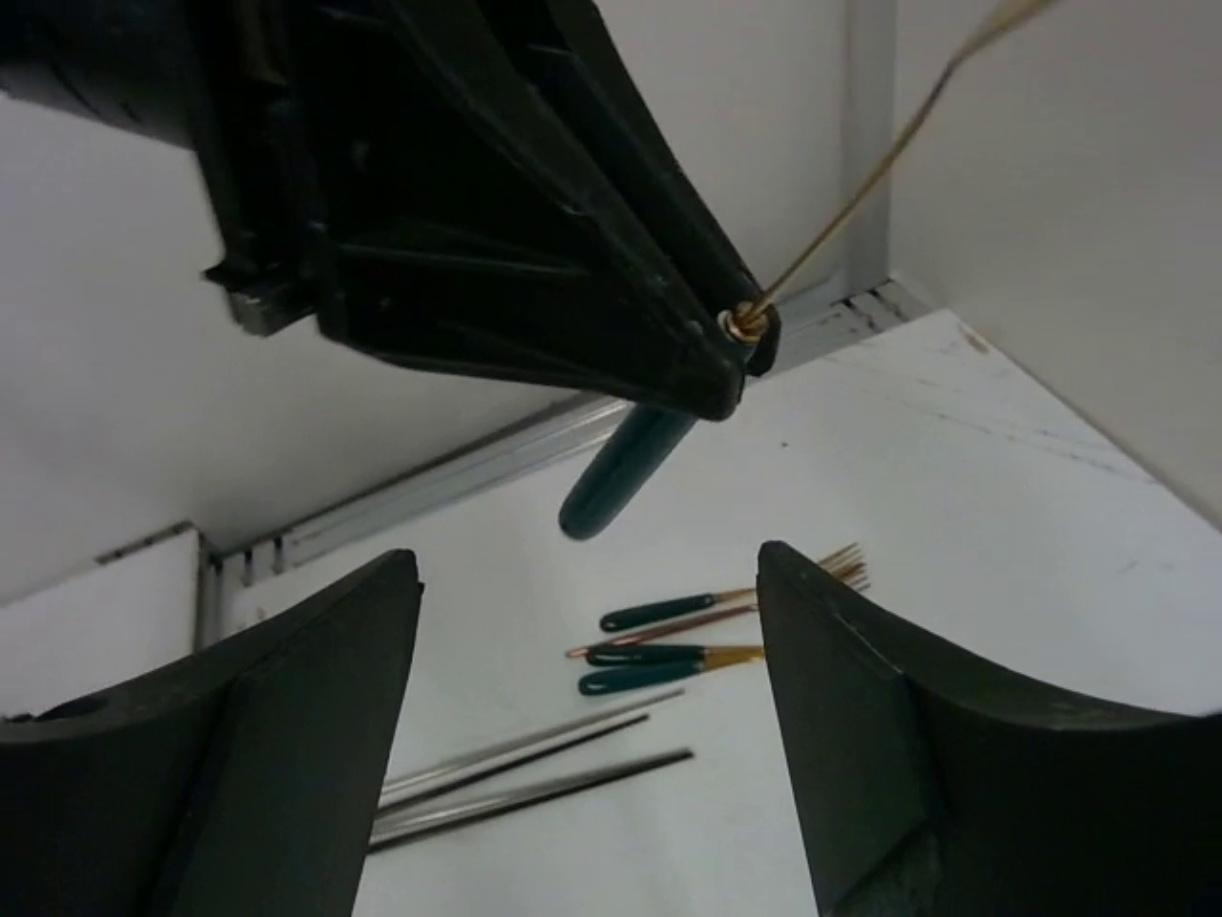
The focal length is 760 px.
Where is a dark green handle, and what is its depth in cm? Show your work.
Pixel: (631, 677)
Edge pixels: (578, 685), (701, 668)
Span in pixels = √((701 - 578)² + (685 - 668)²) = 124 px
True span ≈ 8.5 cm
Depth = focal length × true span / span in pixels = 760 × 8.5 / 124 = 52.1 cm
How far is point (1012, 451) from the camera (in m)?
0.572
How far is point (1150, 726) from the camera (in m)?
0.041
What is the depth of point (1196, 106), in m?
0.396
